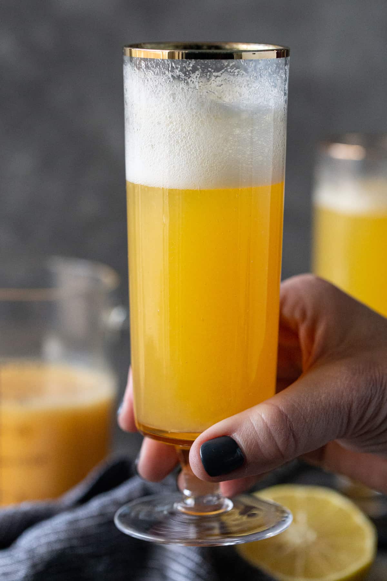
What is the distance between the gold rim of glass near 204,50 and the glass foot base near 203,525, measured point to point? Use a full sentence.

Measured in 3D, the distance from the gold rim of glass near 204,50 to the glass foot base near 203,525 is 0.162 metres.

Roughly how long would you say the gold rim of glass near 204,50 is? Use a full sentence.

At its longest, the gold rim of glass near 204,50 measures roughly 0.052 metres.

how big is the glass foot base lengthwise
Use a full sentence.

The estimate for the length of the glass foot base is 0.061 metres.

